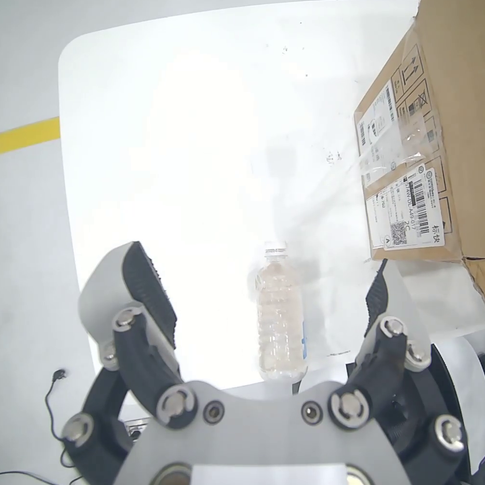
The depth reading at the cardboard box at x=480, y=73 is 0.14 metres.
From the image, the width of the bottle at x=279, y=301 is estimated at 0.06 metres.
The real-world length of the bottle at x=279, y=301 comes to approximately 0.17 metres.
